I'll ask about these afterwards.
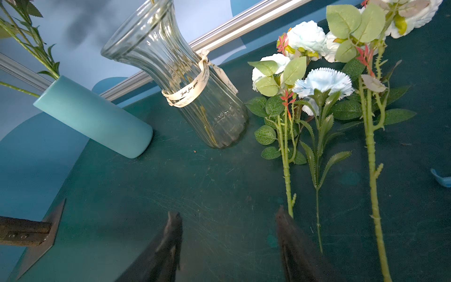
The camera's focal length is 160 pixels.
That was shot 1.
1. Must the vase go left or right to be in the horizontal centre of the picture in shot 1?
right
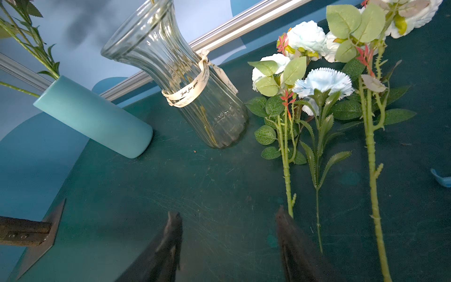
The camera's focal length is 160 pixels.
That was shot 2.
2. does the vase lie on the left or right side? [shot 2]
left
